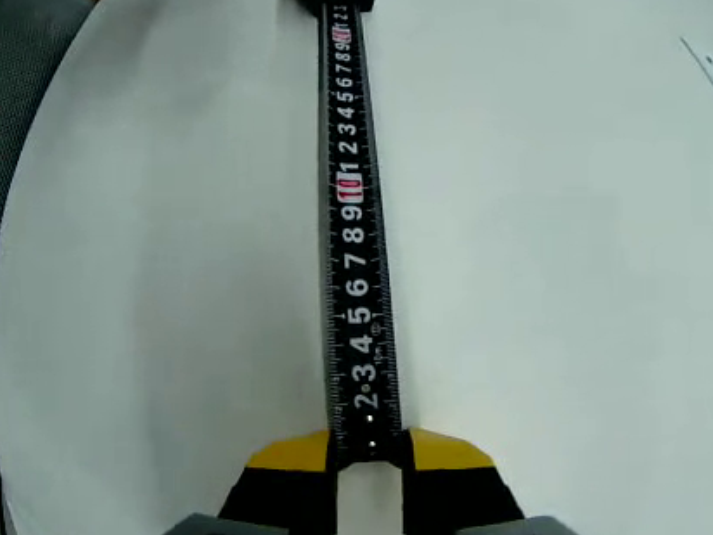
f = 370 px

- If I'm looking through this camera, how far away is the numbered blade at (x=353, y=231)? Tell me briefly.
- Roughly 12.8 cm from the viewpoint.
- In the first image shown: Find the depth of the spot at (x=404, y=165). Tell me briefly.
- 15.7 cm.
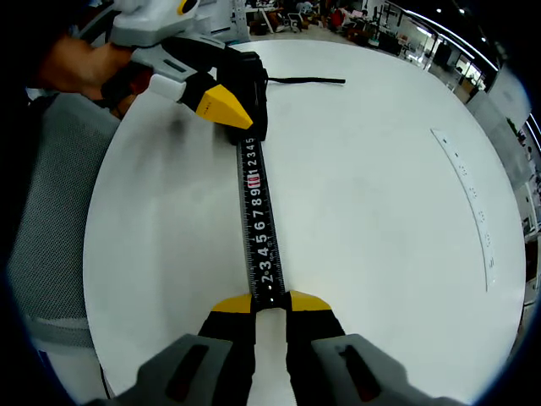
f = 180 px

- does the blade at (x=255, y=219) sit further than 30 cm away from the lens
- no
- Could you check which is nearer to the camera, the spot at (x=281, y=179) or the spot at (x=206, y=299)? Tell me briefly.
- I'd say the spot at (x=206, y=299).
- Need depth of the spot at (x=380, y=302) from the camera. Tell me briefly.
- Maybe 11.7 cm.
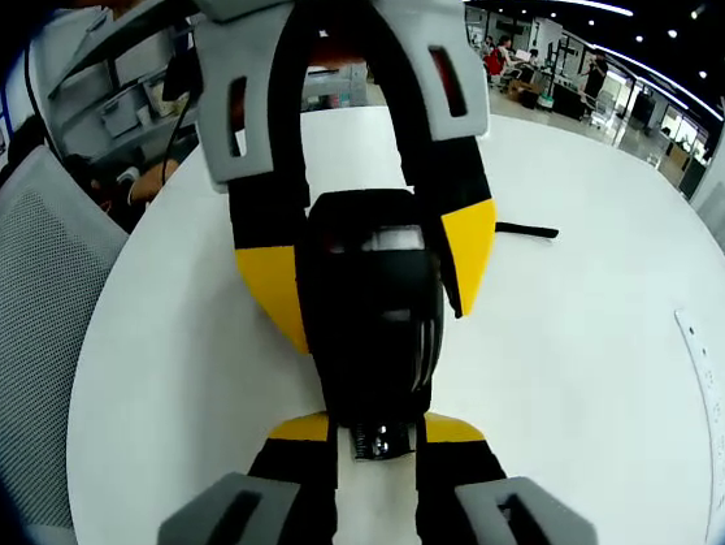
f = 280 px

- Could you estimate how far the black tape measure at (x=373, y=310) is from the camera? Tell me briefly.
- It's about 7.8 cm away.
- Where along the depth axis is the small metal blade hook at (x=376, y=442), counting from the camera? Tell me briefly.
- The depth is 10.1 cm.
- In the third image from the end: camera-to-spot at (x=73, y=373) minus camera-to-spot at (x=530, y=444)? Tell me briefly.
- 2.0 cm farther.
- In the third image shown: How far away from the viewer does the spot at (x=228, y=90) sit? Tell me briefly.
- That's 6.8 cm.
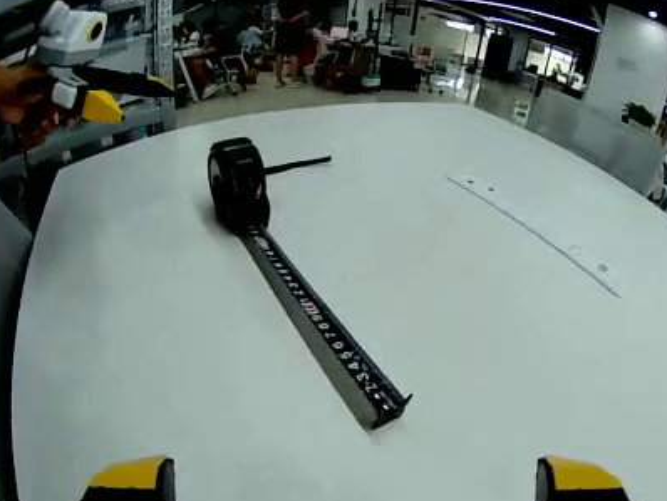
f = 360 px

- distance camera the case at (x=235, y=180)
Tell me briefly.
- The camera is 32.7 cm from the case at (x=235, y=180).
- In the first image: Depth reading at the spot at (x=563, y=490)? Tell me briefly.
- Roughly 11.4 cm.
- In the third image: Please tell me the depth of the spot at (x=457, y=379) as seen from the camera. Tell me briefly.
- About 13.1 cm from the camera.
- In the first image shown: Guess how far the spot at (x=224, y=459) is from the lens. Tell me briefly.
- Its depth is about 12.8 cm.
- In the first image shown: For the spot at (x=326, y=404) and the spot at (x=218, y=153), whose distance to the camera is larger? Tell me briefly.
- The spot at (x=218, y=153) is farther.
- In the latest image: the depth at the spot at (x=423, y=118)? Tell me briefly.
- Roughly 82.5 cm from the viewpoint.
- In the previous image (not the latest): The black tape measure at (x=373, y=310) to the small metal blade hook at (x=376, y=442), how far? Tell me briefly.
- ~6.6 cm
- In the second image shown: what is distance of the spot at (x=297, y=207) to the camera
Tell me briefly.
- The spot at (x=297, y=207) sits about 15.2 cm away.
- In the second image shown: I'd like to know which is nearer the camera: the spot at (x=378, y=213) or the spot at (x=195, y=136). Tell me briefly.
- It's the spot at (x=378, y=213).
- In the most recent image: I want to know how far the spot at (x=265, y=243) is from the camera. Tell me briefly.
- It's 32.6 cm away.
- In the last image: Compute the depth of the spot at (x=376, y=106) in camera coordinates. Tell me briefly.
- I'd say 86.9 cm.
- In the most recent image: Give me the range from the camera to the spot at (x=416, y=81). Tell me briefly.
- It's 465.6 cm away.
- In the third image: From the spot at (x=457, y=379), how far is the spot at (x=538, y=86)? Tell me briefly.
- I'd say 466.8 cm.
